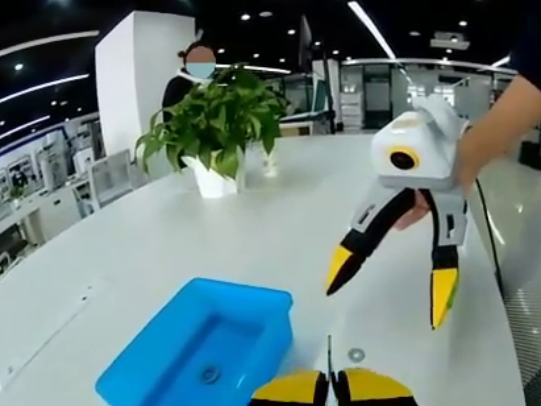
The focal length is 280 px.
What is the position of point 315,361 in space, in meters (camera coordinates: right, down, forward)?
(0.035, 0.140, 0.217)

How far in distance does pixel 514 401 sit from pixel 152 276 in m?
0.490

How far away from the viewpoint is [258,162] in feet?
3.738

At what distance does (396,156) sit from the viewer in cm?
21.9

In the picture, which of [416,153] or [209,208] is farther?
[209,208]

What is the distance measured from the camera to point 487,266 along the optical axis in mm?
282

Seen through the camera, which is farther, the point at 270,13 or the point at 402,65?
the point at 402,65

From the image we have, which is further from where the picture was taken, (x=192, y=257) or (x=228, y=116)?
(x=228, y=116)

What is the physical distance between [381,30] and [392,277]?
5.429 metres

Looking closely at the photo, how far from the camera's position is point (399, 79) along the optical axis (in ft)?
16.177

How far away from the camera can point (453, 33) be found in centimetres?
373.9

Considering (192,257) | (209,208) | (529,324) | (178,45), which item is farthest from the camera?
(178,45)

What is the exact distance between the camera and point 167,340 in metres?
0.240

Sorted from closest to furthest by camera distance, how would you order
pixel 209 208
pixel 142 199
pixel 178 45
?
pixel 209 208, pixel 142 199, pixel 178 45

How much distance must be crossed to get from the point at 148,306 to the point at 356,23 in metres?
5.202

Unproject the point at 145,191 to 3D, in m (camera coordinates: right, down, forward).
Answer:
(-0.506, -0.060, 1.046)

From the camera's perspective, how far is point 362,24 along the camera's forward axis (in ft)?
13.278

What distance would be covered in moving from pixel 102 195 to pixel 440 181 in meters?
2.624

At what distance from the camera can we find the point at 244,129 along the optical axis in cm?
65.6

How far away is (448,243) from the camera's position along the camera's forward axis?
0.644 feet

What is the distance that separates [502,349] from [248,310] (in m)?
0.258

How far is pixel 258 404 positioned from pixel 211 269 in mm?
344

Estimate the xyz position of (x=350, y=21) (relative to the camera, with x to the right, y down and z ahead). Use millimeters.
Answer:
(1169, -3227, 3991)
